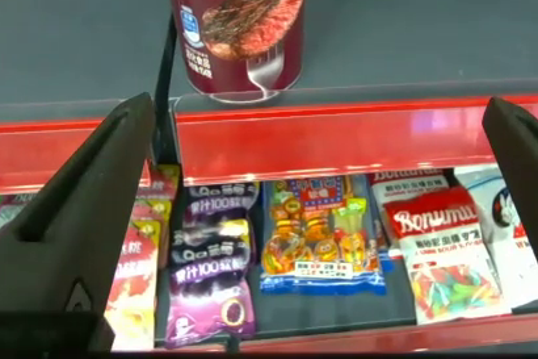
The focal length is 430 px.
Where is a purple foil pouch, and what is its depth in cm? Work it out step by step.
Location: (213, 311)
Opposite edges: (171, 305), (249, 295)
Span in pixels = √((249 - 171)² + (305 - 295)²) = 79 px
True span ≈ 9.6 cm
Distance = focal length · true span / span in pixels = 430 · 9.6 / 79 = 52.3 cm
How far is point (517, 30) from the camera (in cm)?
26.0
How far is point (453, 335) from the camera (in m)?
0.539
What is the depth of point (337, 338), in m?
0.525
